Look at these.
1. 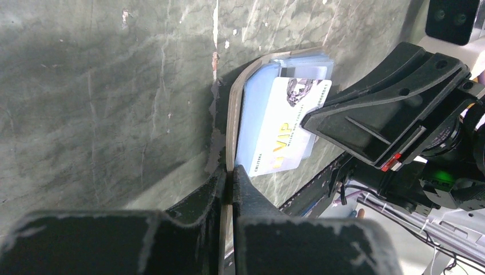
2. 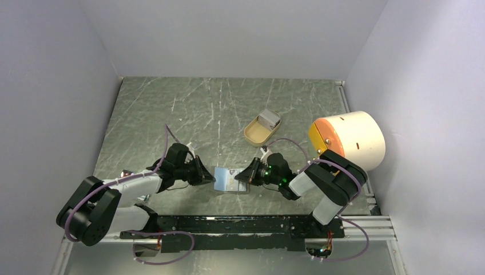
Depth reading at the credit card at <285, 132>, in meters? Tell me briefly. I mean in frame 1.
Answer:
Around 0.191 m.
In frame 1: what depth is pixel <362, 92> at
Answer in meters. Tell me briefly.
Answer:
Pixel <362, 92> sits about 0.205 m away.
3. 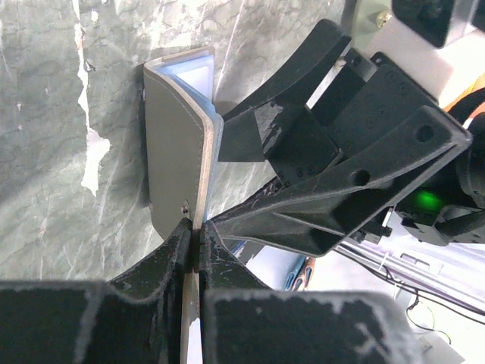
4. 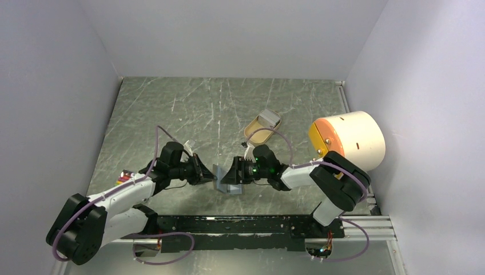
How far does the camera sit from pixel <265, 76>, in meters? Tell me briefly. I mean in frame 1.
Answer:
Roughly 0.157 m from the viewpoint.
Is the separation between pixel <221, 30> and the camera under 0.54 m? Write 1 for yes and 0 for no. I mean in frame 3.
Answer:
1
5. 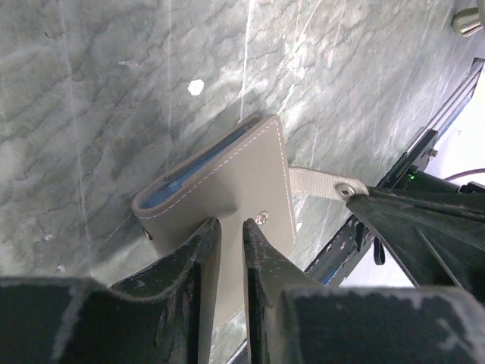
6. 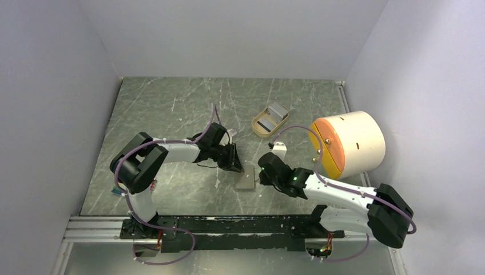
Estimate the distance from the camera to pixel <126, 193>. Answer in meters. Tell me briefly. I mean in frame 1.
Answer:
About 0.131 m.
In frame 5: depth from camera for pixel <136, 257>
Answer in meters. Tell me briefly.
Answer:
Pixel <136, 257> sits about 0.144 m away.
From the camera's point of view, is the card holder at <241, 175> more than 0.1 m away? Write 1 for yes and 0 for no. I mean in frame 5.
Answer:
1
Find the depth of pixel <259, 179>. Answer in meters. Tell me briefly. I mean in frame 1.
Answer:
Pixel <259, 179> sits about 0.238 m away.
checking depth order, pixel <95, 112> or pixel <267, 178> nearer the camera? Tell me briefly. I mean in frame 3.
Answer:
Pixel <95, 112>, I think.
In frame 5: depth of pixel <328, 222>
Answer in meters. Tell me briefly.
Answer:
I'd say 0.306 m.
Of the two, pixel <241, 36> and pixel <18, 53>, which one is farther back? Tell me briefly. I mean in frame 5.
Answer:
Pixel <241, 36> is more distant.
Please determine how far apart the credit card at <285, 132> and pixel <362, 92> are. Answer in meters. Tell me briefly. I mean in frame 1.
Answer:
Somewhere around 0.076 m.
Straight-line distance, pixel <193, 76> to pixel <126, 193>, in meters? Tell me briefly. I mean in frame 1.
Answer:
0.072 m
